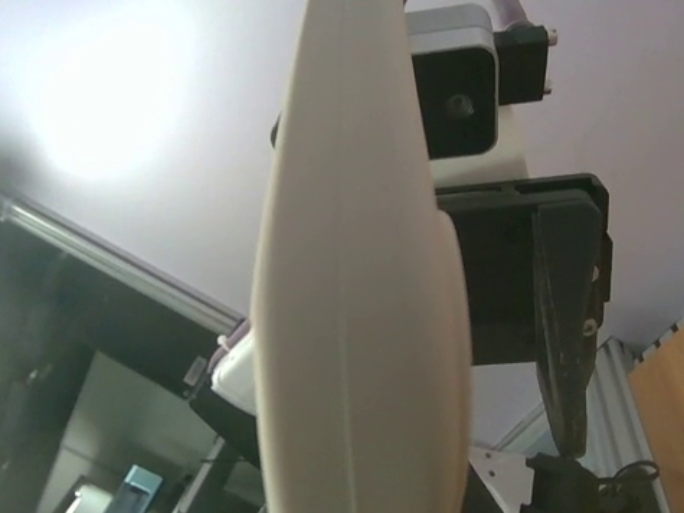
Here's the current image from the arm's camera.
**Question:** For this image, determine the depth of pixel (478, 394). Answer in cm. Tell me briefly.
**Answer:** From where the picture was taken, pixel (478, 394) is about 85 cm away.

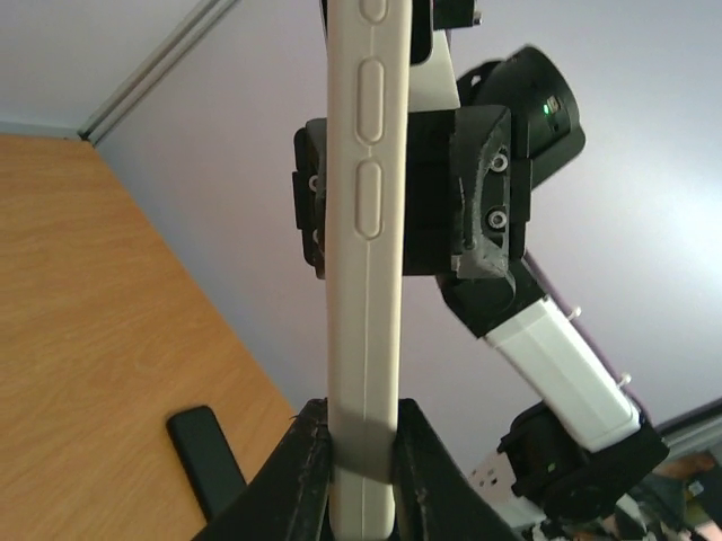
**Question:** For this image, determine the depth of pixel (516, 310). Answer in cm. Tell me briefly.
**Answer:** From where the picture was taken, pixel (516, 310) is about 30 cm away.

